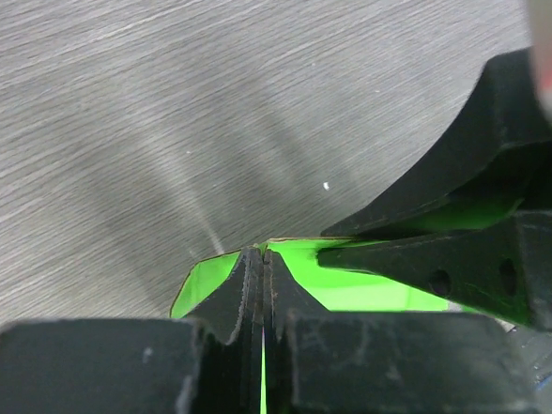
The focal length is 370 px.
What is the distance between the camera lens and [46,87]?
200mm

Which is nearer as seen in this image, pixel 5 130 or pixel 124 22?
pixel 5 130

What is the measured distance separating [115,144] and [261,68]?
0.343 feet

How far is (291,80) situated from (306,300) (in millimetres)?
192

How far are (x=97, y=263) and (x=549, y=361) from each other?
372 mm

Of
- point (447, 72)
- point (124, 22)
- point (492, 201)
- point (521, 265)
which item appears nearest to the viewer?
point (521, 265)

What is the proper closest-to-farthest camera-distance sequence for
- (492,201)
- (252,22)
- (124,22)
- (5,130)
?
(492,201) → (5,130) → (124,22) → (252,22)

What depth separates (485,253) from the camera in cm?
8.3

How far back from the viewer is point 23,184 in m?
0.196

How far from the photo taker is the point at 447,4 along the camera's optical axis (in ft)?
0.973

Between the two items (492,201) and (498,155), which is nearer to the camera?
(498,155)

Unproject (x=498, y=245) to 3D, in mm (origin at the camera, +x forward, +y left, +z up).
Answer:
(78, -47, -8)

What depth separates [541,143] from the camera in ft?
0.251

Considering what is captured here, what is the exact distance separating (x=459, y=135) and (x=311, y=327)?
0.276 feet

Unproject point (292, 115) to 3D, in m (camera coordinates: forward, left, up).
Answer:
(0.250, -0.011, 0.062)

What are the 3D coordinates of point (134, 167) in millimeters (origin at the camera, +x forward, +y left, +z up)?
(215, 83, 23)

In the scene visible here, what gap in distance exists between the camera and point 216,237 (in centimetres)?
23.2

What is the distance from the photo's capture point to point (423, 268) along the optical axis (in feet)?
0.371

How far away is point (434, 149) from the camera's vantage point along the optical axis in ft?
0.369

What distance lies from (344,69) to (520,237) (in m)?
0.219

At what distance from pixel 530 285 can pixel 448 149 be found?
0.048 meters

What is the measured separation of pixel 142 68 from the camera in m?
0.218

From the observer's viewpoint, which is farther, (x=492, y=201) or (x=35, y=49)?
(x=35, y=49)
